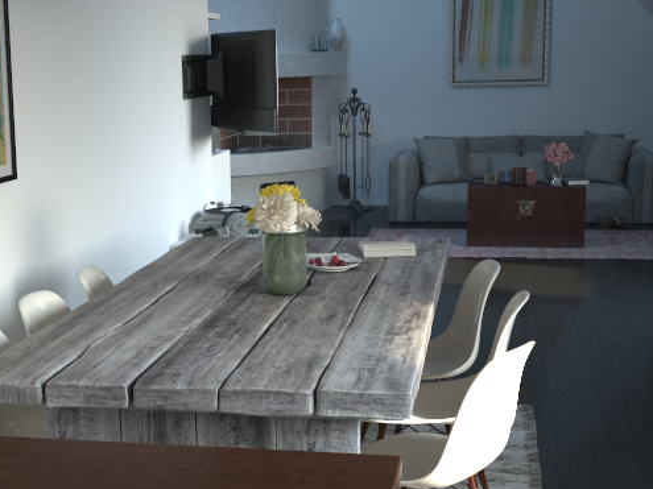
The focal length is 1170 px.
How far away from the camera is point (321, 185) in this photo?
1205 cm

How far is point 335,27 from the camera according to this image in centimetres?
1199

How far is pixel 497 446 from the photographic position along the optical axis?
3.23m

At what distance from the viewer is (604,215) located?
1085 centimetres

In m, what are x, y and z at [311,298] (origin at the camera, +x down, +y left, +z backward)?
(0.18, 0.05, -3.83)

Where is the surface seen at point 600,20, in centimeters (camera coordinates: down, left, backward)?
(-219, -267, -1183)

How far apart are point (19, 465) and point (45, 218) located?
3051mm

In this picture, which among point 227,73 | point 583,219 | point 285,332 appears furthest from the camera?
point 583,219

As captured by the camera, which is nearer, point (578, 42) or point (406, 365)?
point (406, 365)

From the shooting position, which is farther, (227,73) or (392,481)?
(227,73)

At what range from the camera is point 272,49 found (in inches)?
275

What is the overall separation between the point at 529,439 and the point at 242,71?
3.38 m

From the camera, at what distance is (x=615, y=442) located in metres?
4.82

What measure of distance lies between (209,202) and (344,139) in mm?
4856

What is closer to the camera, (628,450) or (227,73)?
(628,450)

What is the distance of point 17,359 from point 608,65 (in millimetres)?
9746

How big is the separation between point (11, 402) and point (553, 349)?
156 inches

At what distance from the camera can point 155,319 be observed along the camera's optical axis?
354cm

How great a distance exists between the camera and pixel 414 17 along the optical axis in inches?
475

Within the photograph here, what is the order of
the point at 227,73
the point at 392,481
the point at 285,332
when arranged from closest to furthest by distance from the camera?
the point at 392,481 → the point at 285,332 → the point at 227,73

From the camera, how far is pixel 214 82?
7531mm

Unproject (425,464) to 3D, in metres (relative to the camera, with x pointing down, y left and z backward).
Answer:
(0.63, -0.28, -3.38)

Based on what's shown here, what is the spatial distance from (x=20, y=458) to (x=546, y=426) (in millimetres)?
3459
